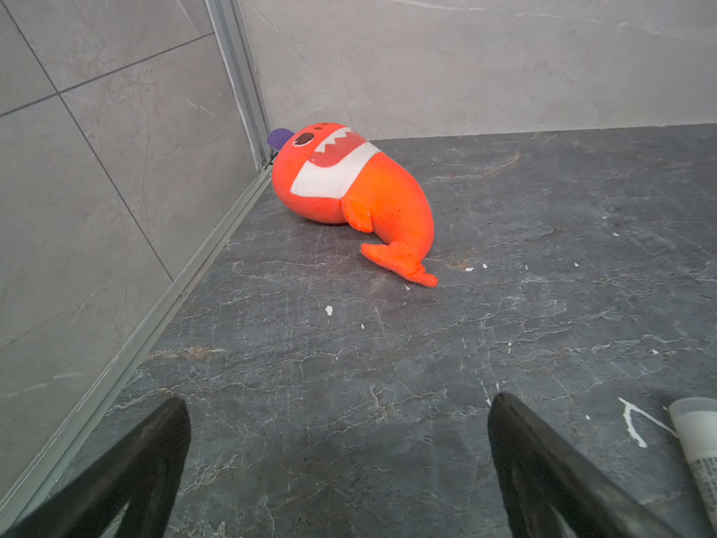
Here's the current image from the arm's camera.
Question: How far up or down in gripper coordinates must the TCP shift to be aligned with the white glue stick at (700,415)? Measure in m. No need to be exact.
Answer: Down: 0.06 m.

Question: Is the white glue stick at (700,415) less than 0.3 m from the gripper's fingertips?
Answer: Yes

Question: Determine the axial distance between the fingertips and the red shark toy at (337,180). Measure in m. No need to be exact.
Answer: Roughly 0.24 m.

